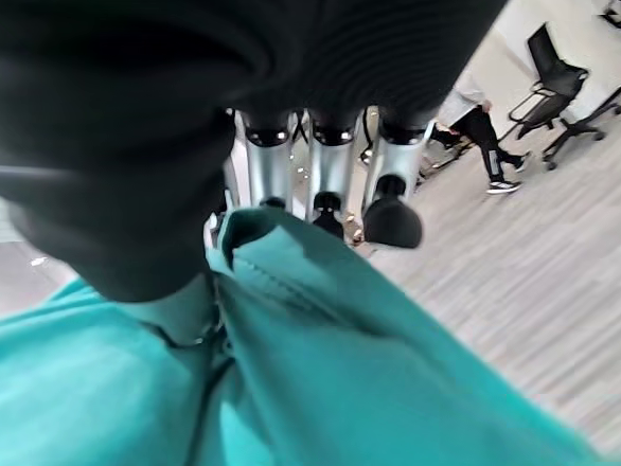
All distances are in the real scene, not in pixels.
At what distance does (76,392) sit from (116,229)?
65mm

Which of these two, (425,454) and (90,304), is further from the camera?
(90,304)

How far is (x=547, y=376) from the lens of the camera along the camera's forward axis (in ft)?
3.646

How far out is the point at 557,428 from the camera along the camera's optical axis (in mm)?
99

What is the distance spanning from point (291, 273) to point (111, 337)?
6.4 cm

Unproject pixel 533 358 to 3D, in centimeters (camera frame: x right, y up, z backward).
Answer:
(78.3, -44.5, -120.9)

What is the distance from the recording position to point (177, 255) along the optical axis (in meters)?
0.075

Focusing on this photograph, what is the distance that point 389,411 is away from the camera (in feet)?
0.283

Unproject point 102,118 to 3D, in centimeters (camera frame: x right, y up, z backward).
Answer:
(-3.0, 1.7, -4.8)

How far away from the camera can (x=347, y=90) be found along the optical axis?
0.076 meters

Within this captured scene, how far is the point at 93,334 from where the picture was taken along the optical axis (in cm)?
10.6

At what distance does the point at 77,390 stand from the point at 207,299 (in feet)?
0.155

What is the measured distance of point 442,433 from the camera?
8.4 centimetres

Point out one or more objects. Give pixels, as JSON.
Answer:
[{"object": "grey carpeted floor", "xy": [536, 263]}]

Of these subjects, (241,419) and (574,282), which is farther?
(574,282)

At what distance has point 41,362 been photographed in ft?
0.331

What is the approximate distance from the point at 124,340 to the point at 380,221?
97mm
